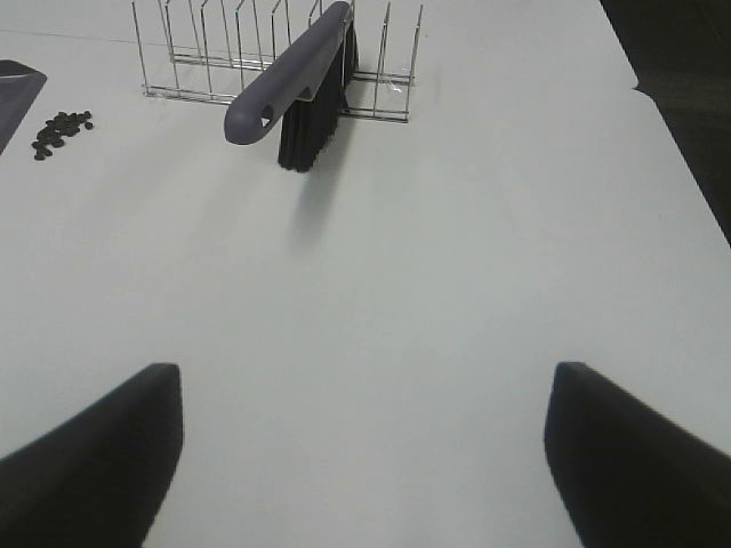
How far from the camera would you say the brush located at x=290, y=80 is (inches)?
17.7 inches
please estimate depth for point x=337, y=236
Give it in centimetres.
51.2 centimetres
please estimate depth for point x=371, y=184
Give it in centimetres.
56.5 centimetres
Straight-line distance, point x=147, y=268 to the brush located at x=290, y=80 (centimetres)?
19.3 centimetres
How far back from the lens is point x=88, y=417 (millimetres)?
92 millimetres
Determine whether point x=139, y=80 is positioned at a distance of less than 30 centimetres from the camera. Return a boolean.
false
